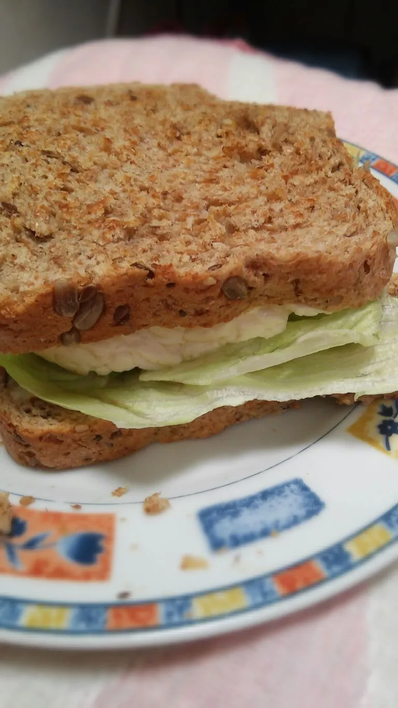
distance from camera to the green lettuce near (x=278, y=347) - 26.2 centimetres.
